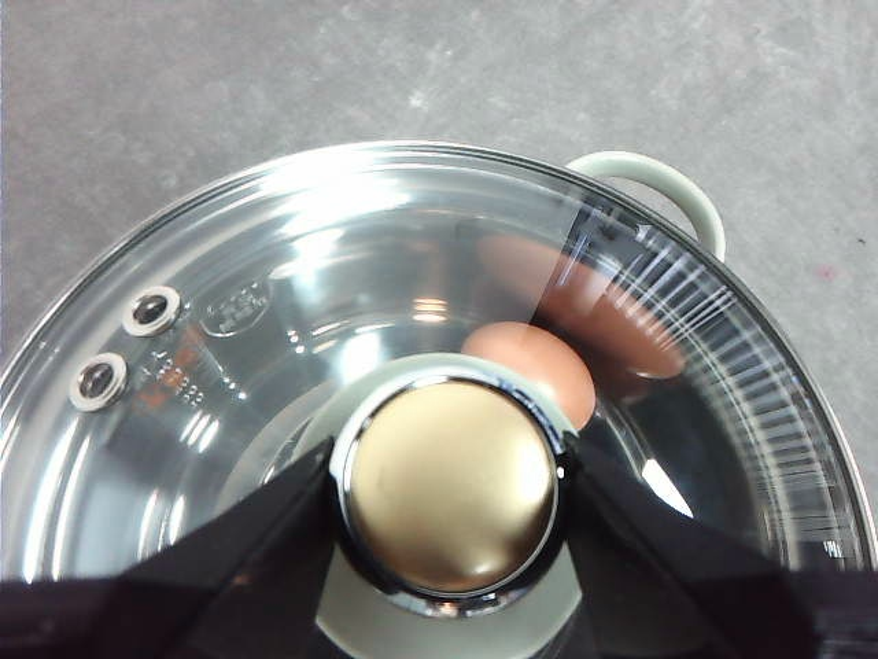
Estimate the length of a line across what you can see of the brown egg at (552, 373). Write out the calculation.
Actual span ~ 5.4 cm
Opposite edges: (484, 327), (594, 402)
Span in the image = sqrt((594 - 484)**2 + (402 - 327)**2) = 133 px
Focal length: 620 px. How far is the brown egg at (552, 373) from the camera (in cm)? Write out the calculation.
Distance = focal length * actual span / span in the image = 620 * 5.4 / 133 = 25.2 cm
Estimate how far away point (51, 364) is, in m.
0.179
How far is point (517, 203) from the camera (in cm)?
21.6
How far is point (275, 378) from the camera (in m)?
0.243
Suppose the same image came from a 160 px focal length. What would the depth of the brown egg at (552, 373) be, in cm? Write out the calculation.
Distance = focal length * actual span / span in the image = 160 * 5.4 / 133 = 6.5 cm
